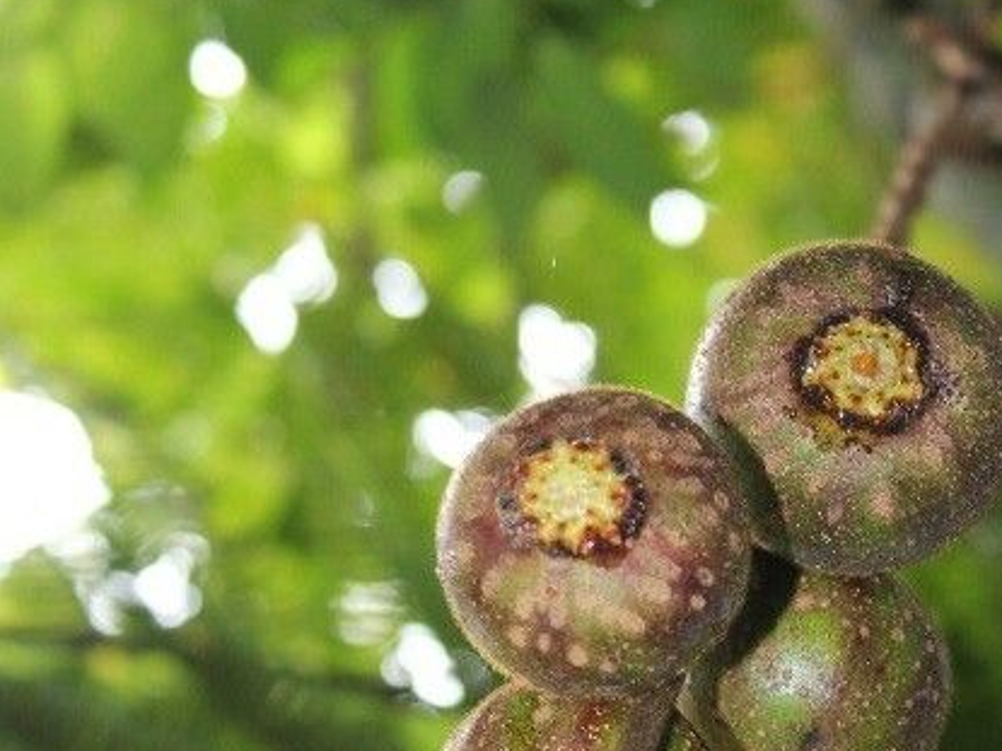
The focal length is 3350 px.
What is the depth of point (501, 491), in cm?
33.7
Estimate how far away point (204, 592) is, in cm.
48.8
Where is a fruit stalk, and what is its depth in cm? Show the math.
Position in the image: (916, 167)
Endpoints: (882, 240), (957, 83)
Size in the image = √((957 − 882)² + (240 − 83)²) = 174 px
Real size ≈ 2.1 cm
Distance from the camera = focal length × real size ÷ size in the image = 3350 × 2.1 ÷ 174 = 40.4 cm
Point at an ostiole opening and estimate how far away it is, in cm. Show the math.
Position in the image: (575, 498)
Endpoints: (503, 491), (645, 505)
Size in the image = √((645 − 503)² + (505 − 491)²) = 143 px
Real size ≈ 1.4 cm
Distance from the camera = focal length × real size ÷ size in the image = 3350 × 1.4 ÷ 143 = 32.8 cm
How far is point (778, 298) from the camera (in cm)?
35.5
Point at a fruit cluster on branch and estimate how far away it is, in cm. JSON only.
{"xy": [713, 595], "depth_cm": 33.1}
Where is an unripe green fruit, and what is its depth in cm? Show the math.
Position in the image: (858, 404)
Endpoints: (776, 259), (938, 546)
Size in the image = √((938 − 776)² + (546 − 259)²) = 330 px
Real size ≈ 3.5 cm
Distance from the camera = focal length × real size ÷ size in the image = 3350 × 3.5 ÷ 330 = 35.5 cm
